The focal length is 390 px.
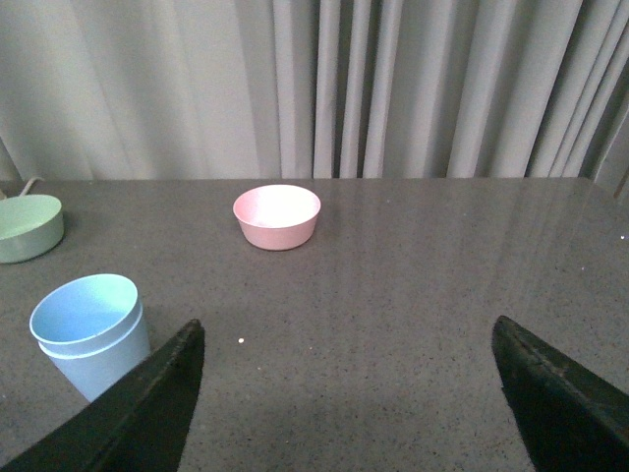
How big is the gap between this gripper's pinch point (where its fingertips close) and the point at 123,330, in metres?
0.253

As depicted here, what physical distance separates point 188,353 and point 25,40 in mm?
729

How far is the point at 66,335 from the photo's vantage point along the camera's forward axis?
1.041 feet

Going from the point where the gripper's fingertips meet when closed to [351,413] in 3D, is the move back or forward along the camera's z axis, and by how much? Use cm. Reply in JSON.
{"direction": "forward", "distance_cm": 22.5}

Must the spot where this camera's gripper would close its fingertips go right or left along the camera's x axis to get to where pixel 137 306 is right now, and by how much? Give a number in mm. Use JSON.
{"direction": "left", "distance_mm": 150}

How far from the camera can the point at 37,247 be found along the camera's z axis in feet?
1.649

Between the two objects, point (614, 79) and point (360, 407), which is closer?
point (360, 407)

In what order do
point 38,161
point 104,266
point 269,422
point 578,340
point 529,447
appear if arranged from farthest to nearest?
1. point 38,161
2. point 104,266
3. point 578,340
4. point 269,422
5. point 529,447

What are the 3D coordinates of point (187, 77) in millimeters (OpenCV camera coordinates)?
(-202, -259, 616)

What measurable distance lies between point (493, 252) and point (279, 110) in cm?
39.2

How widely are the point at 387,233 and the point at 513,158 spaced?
0.313 meters

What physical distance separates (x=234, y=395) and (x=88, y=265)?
28.9 centimetres

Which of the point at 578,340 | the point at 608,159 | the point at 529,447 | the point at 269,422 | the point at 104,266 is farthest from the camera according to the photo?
the point at 608,159

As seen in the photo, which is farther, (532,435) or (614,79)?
(614,79)

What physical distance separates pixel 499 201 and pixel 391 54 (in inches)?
11.44

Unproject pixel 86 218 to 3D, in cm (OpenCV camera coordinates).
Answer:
(-34.7, -3.3, 59.1)

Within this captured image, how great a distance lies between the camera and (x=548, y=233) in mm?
558

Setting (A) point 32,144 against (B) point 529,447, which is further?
(A) point 32,144

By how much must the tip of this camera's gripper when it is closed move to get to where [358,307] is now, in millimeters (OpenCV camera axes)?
(40, 51, 330)

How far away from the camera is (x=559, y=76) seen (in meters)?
0.606

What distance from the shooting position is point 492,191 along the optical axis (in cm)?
66.7

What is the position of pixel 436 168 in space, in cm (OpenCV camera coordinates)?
(22.9, -13.5, 73.3)

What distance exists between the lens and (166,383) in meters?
0.077

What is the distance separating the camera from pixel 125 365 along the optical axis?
30.7 centimetres

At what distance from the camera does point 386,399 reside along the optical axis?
13.24 inches

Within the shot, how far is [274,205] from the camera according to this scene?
58.6 centimetres

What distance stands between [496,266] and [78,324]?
0.461 m
